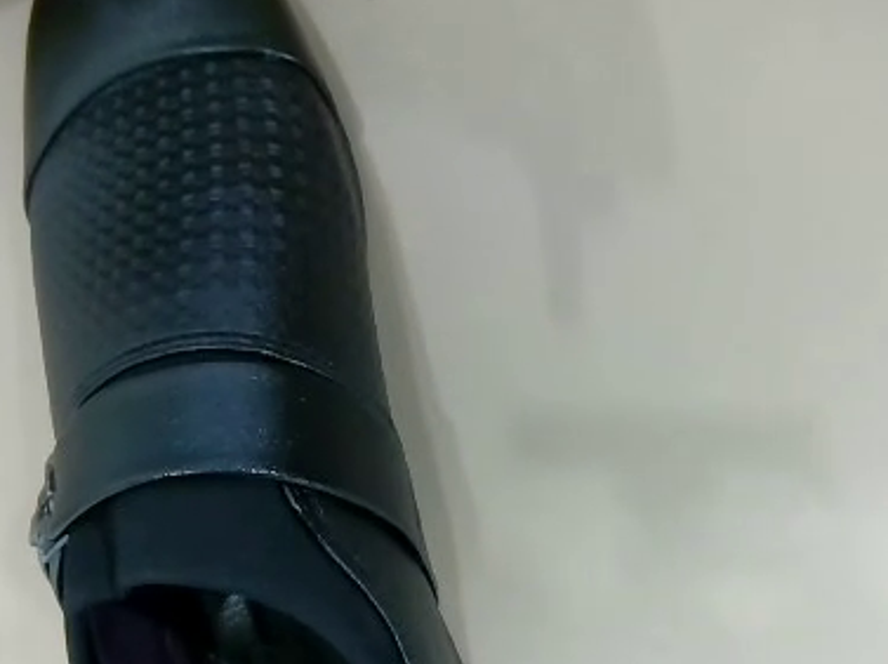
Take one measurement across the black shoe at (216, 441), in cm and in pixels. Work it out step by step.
True span ≈ 6.9 cm
Endpoints: (48, 479), (388, 404)
Span in pixels = √((388 - 48)² + (479 - 404)²) = 348 px
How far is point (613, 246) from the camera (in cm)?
21.2
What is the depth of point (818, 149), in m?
0.20
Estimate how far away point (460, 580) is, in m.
0.24
